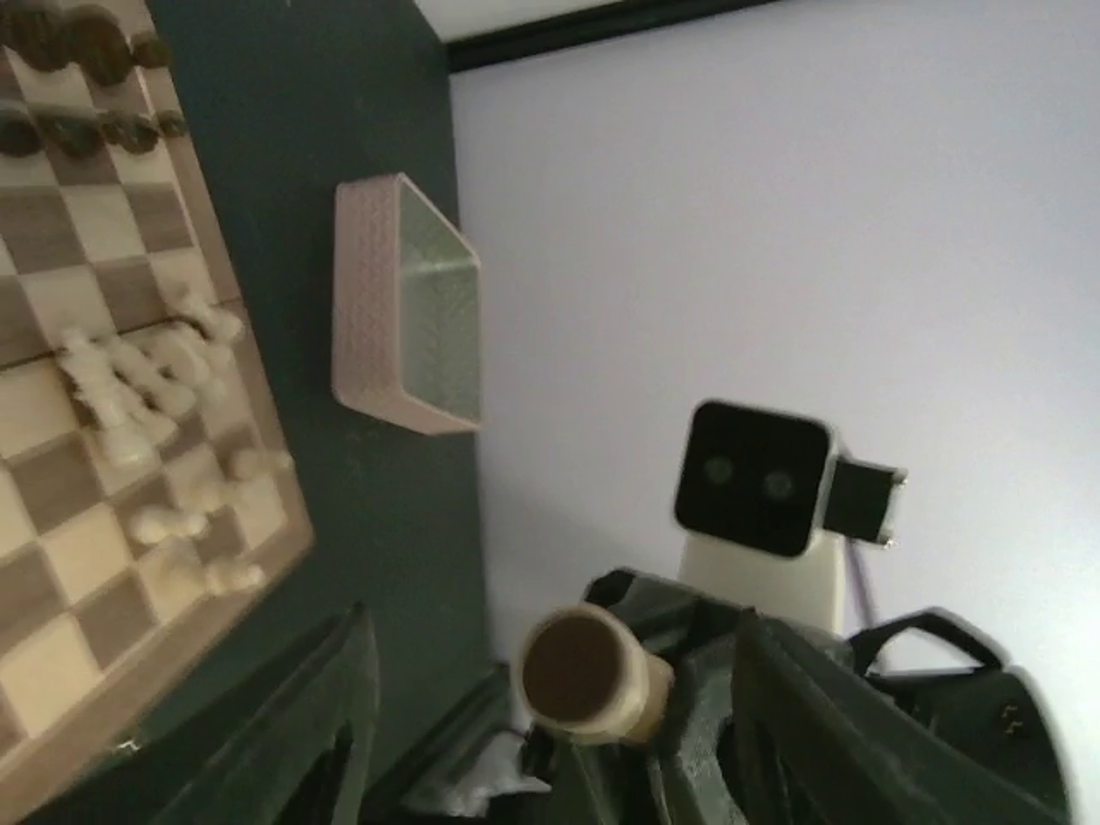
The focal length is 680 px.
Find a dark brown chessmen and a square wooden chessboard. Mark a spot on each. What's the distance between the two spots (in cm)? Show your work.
Dark brown chessmen: pixel (21, 141), depth ≈ 23.6 cm
Square wooden chessboard: pixel (109, 617), depth ≈ 26.1 cm
Difference across the image ≈ 17.6 cm
Depth difference = 26.1 − 23.6 = 2.5 cm
Straight-line distance = √(difference across the image² + depth difference²) = √(17.6² + 2.5²) = 17.8 cm
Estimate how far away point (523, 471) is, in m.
0.781
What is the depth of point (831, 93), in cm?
72.9
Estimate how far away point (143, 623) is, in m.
0.276
